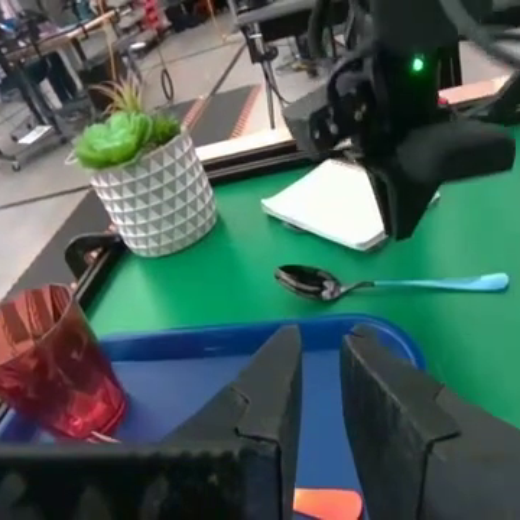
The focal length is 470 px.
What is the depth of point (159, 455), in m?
0.04
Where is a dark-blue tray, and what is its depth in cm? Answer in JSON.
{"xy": [175, 366], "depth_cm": 45.2}
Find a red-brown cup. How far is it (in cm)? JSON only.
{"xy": [28, 353], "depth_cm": 32.9}
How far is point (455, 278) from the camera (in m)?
0.46
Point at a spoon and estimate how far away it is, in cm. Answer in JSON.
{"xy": [306, 280], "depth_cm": 48.8}
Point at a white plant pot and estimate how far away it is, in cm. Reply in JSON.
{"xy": [155, 195], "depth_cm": 60.0}
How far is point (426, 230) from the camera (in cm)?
53.5
